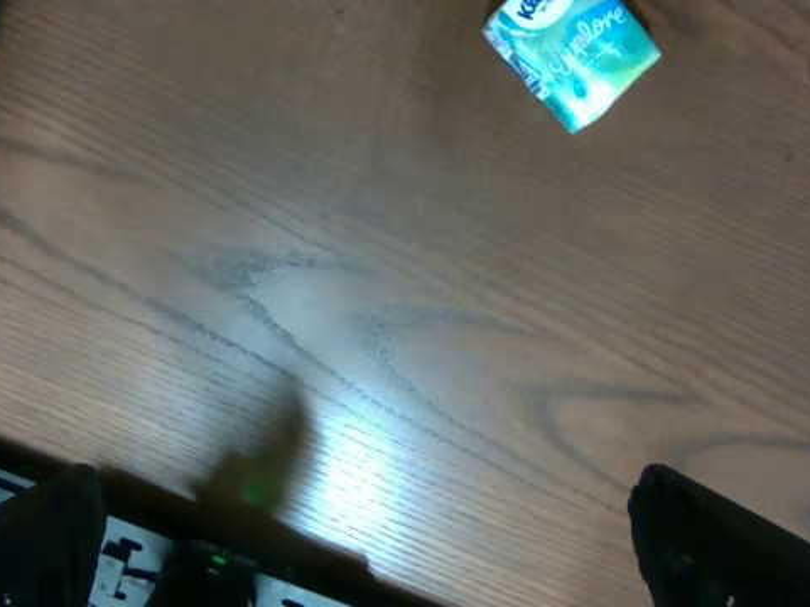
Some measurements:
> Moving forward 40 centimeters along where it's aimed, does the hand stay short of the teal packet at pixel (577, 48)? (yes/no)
no
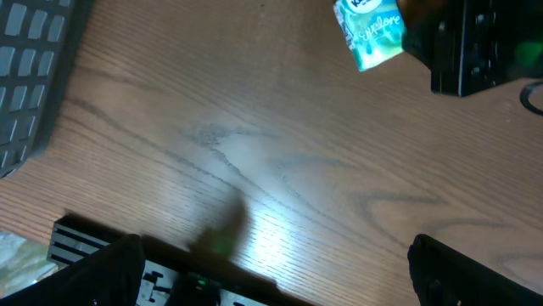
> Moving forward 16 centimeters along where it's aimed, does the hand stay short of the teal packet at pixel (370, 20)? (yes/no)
yes
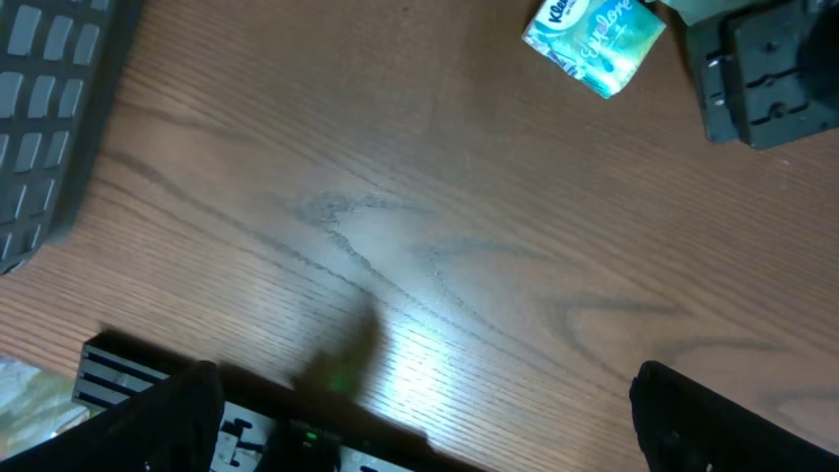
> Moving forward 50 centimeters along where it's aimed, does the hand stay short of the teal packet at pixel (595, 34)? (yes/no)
no
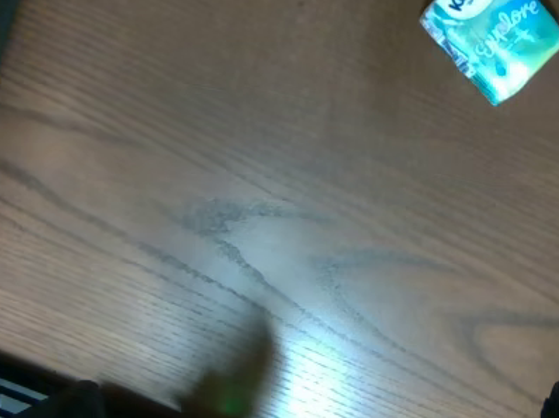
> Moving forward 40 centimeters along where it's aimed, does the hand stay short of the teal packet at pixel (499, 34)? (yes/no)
no
